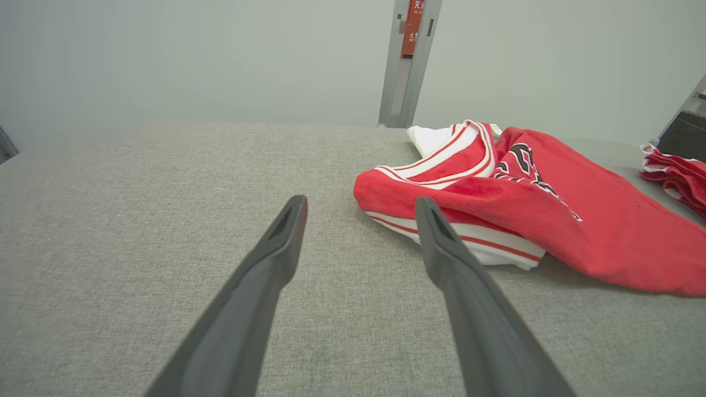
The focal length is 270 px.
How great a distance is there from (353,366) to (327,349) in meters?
0.018

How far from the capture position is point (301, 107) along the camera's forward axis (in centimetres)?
68.7

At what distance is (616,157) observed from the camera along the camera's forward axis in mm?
430

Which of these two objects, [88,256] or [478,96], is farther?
[478,96]

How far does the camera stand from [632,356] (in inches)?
6.88

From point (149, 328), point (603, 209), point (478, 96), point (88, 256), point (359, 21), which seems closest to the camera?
point (149, 328)

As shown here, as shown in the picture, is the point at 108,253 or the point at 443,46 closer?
the point at 108,253

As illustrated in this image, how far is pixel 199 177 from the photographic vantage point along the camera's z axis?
0.277m

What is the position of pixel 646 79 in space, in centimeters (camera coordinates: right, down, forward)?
(87.7, -32.8, 74.8)

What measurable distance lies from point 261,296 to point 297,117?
0.678 m

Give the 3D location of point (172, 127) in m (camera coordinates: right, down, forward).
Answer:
(-0.258, -0.088, 0.376)

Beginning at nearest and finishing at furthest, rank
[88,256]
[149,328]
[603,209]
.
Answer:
[149,328], [88,256], [603,209]

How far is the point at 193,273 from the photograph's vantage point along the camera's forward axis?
7.60 inches

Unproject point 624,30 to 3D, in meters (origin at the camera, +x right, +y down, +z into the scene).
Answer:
(0.702, -0.413, 0.649)

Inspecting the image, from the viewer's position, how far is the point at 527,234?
181 mm

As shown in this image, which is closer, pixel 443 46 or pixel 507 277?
pixel 507 277

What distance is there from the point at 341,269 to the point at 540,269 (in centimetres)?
16.7

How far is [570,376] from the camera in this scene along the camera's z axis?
0.164m

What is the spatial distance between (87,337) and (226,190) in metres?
0.147

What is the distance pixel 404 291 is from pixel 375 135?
25.4 centimetres

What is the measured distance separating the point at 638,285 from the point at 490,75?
61.5 cm

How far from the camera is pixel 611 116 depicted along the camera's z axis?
816 millimetres

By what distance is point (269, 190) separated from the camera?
26.8 centimetres
